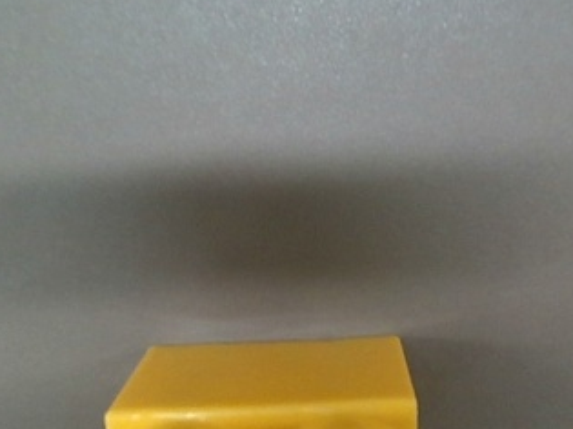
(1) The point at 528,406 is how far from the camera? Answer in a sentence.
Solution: The estimated depth of the point at 528,406 from the camera is 17.3 cm.
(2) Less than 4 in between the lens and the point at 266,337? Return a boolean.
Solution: False
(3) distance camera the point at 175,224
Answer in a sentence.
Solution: Along the camera's viewing axis, the point at 175,224 is 16.9 cm out.
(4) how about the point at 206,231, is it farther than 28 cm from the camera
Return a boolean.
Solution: False
